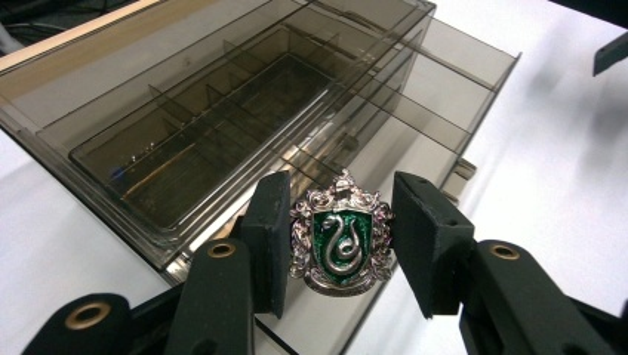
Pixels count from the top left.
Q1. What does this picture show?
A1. It shows a black gripper holding a green and silver snake badge in front of a tinted clear plastic organizer on a white surface.

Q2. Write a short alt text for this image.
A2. Gripper holding a silver and green snake crest near a smoky plastic organizer.

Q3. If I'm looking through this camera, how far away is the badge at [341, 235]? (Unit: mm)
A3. 84mm.

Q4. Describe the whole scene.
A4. A black two-fingered gripper holds an ornate silver badge with a green shield and a silver snake on it. Behind it is a smoky, see-through plastic organizer with a divided compartment, resting on a white surface. A few small items lie inside the compartment.

